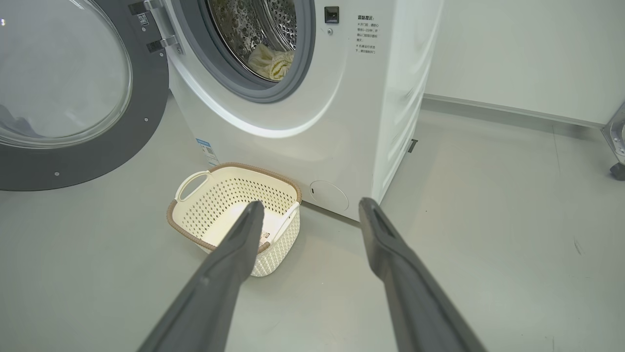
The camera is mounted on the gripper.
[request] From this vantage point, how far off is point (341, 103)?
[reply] 0.404 m
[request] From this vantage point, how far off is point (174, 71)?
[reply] 0.586 m
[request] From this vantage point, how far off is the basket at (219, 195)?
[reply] 0.671 m
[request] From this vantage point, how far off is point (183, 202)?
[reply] 0.578 m
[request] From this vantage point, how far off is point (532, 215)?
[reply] 0.606 m
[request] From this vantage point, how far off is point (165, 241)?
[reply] 0.653 m
